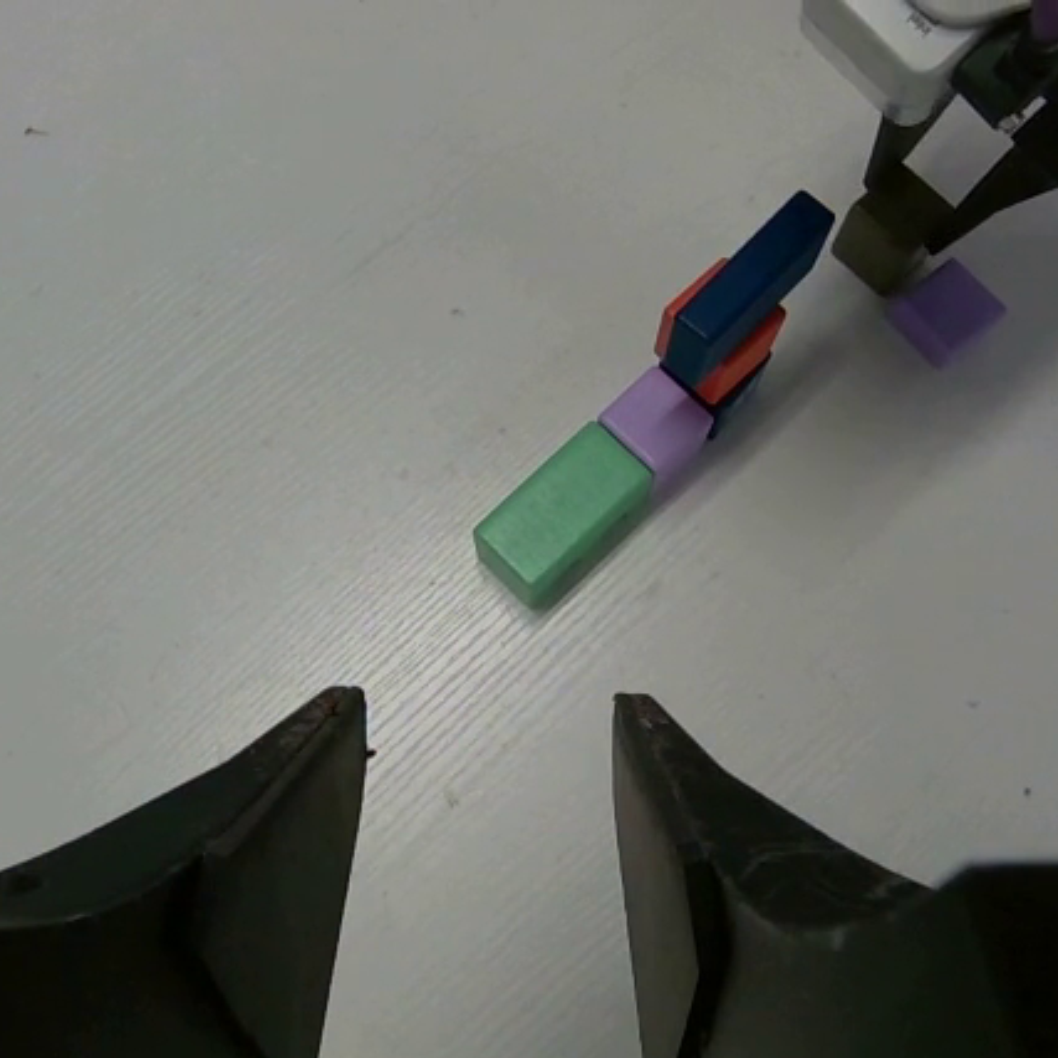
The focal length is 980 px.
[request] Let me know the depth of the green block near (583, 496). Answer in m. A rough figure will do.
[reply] About 0.33 meters from the camera.
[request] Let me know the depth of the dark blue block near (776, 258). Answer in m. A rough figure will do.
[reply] About 0.29 meters from the camera.
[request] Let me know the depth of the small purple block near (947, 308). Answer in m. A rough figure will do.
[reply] About 0.37 meters from the camera.
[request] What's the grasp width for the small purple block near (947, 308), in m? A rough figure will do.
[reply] Best guess: 0.03 meters.
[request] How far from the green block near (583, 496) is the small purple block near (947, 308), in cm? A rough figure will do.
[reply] About 16 centimeters.
